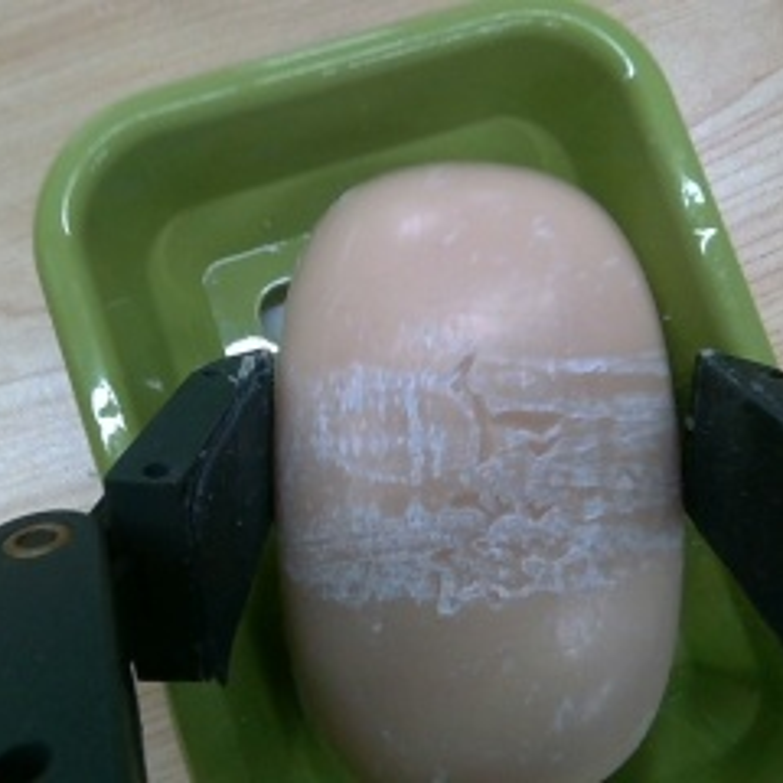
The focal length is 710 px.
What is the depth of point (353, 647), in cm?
7.8
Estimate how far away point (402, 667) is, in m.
0.077
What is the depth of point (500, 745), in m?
0.077
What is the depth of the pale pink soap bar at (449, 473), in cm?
8.6
